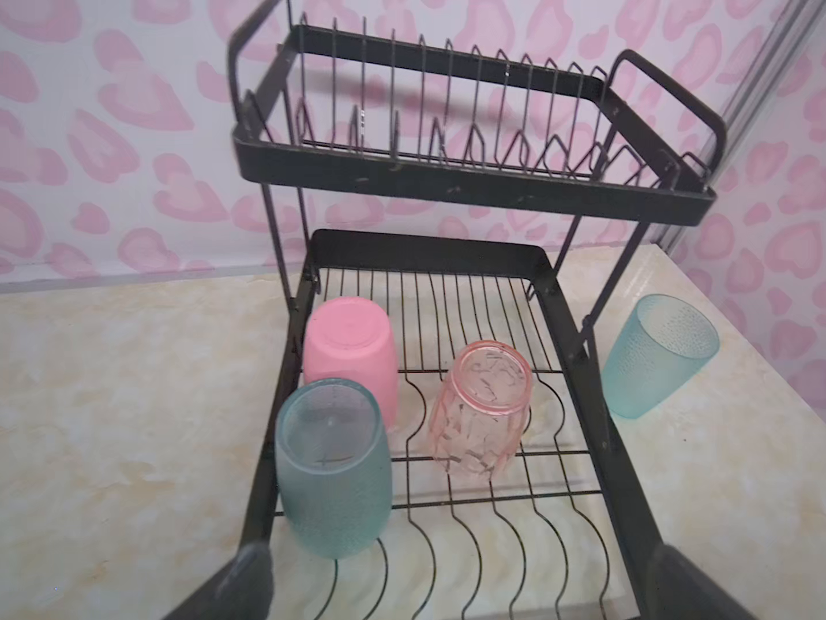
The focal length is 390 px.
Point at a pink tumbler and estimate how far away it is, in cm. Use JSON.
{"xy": [349, 333], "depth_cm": 27.4}
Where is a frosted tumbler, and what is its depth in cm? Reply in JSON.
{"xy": [649, 366], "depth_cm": 35.8}
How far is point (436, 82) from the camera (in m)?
0.432
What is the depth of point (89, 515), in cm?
29.3
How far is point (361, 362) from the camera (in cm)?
26.8
